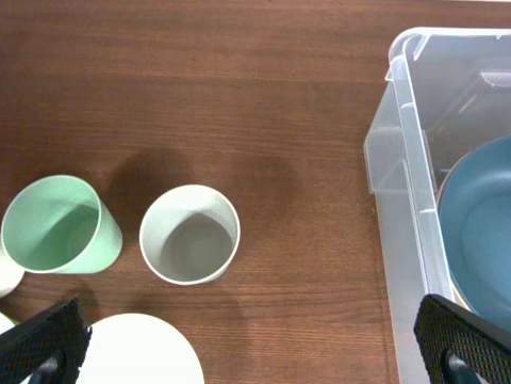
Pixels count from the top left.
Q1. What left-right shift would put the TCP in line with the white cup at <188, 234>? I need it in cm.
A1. From here, 6.8 cm left.

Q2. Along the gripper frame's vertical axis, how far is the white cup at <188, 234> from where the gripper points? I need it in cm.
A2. Shift 11.9 cm down.

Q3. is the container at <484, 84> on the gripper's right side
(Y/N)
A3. Y

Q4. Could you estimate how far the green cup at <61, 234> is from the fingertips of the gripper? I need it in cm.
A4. About 29.8 cm straight-line.

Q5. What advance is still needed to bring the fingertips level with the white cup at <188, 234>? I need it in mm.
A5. 225 mm ahead.

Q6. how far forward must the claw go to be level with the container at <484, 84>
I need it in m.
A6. Around 0.248 m to go.

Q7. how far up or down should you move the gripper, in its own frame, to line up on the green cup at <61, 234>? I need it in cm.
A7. You'd move 10.8 cm down.

